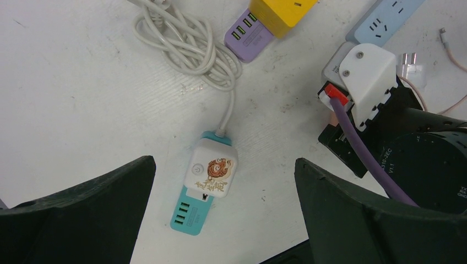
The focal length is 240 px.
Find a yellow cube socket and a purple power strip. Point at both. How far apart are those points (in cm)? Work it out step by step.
Yellow cube socket: pixel (279, 14), depth ≈ 25.2 cm
Purple power strip: pixel (248, 37), depth ≈ 31.4 cm
Difference across the image ≈ 2.9 cm
Depth difference = 31.4 − 25.2 = 6.2 cm
Total distance = √(difference across the image² + depth difference²) = √(2.9² + 6.2²) = 6.8 cm
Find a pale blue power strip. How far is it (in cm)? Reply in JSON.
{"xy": [386, 16], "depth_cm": 31.7}
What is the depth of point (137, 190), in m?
0.12
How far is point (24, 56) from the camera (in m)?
0.33
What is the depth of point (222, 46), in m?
0.33
